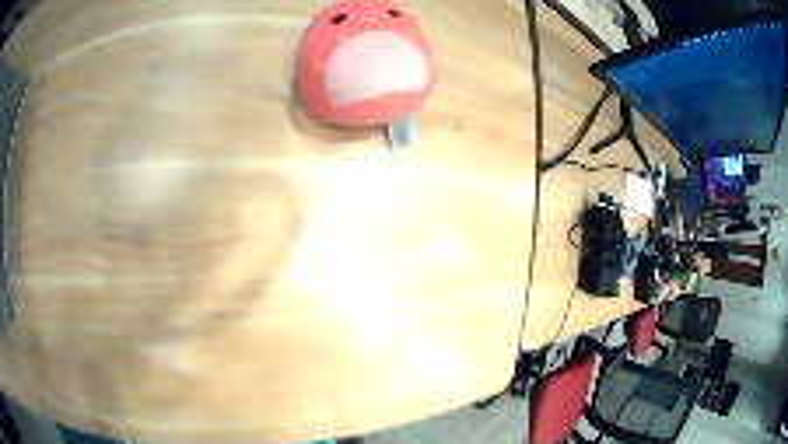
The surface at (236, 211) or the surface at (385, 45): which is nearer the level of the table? The surface at (236, 211) is lower.
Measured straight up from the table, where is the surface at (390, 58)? Its height is 8.7 cm.
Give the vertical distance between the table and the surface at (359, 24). Its height is 8.7 cm.
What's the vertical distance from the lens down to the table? The camera is at 26.7 cm.
